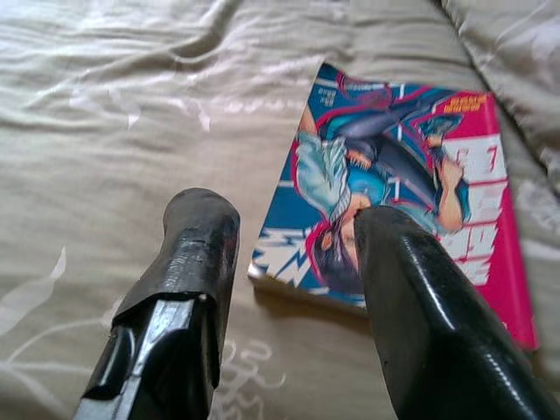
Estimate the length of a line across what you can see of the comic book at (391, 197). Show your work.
Actual size: about 14.7 cm
Opposite edges: (280, 175), (514, 223)
Apparent size = sqrt((514 - 280)^2 + (223 - 175)^2) = 239 px
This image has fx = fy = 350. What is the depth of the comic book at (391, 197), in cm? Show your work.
Depth = focal length * actual size / apparent size = 350 * 14.7 / 239 = 21.5 cm
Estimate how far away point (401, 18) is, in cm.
38.9
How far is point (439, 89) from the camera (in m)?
0.29
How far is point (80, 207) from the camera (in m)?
0.22
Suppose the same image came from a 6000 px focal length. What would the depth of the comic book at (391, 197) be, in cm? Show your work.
Depth = focal length * actual size / apparent size = 6000 * 14.7 / 239 = 369.0 cm
